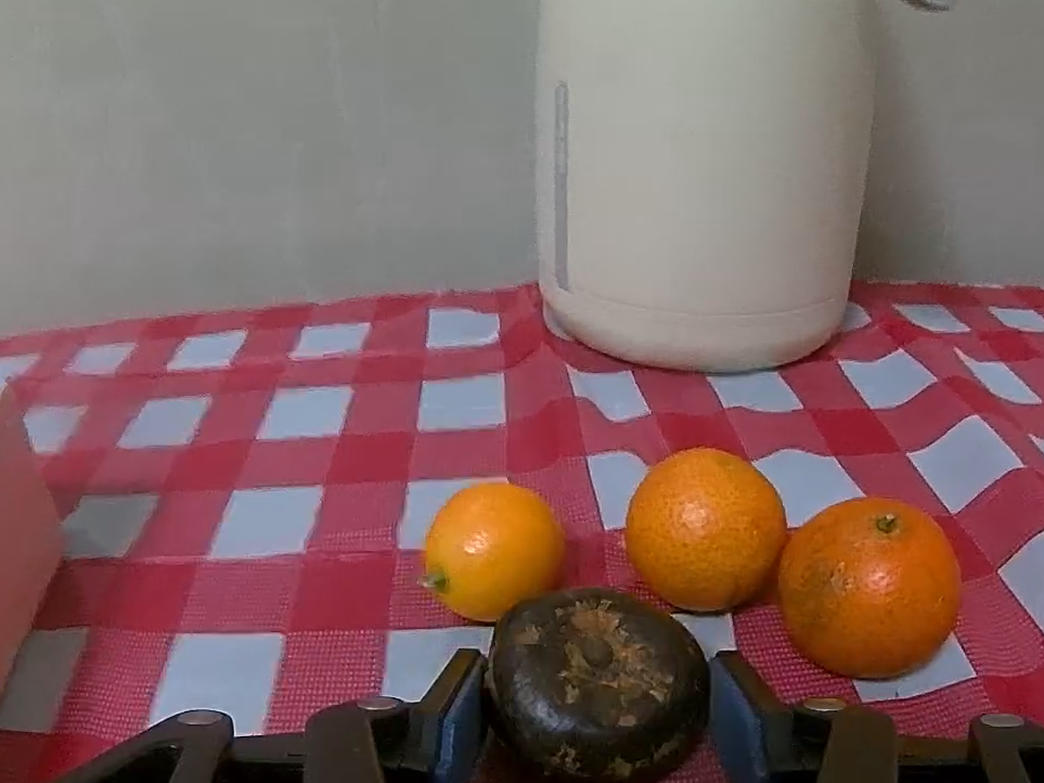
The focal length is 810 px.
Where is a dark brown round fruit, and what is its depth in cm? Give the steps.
Pixel: (597, 685)
Opposite edges: (486, 669), (707, 709)
Apparent span = √((707 - 486)² + (709 - 669)²) = 225 px
Physical span ≈ 3.7 cm
Depth = focal length × physical span / apparent span = 810 × 3.7 / 225 = 13.3 cm
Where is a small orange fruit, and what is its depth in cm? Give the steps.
Pixel: (494, 544)
Opposite edges: (425, 584), (553, 513)
Apparent span = √((553 - 425)² + (584 - 513)²) = 146 px
Physical span ≈ 3.3 cm
Depth = focal length × physical span / apparent span = 810 × 3.3 / 146 = 18.3 cm
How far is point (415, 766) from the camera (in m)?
0.098
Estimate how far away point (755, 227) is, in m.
0.264
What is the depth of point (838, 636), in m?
0.164
